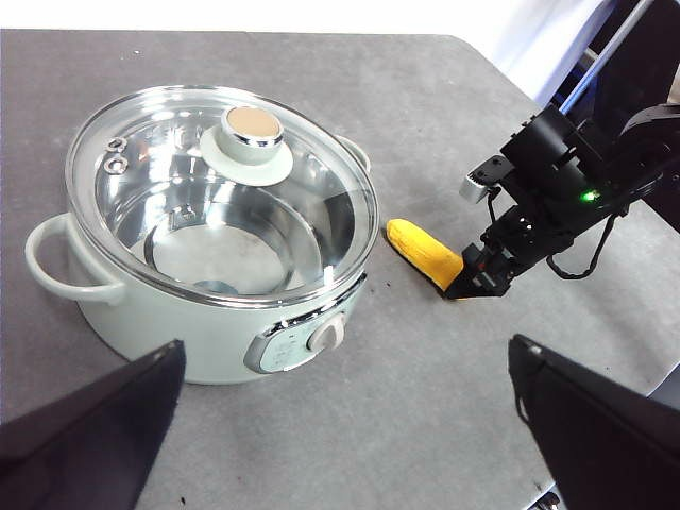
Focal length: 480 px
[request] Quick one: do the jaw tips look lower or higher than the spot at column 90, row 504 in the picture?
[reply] higher
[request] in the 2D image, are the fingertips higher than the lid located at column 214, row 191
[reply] no
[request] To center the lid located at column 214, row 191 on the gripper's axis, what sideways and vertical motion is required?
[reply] left by 5.2 in; down by 1.4 in
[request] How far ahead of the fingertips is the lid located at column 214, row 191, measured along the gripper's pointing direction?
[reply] 13.8 in
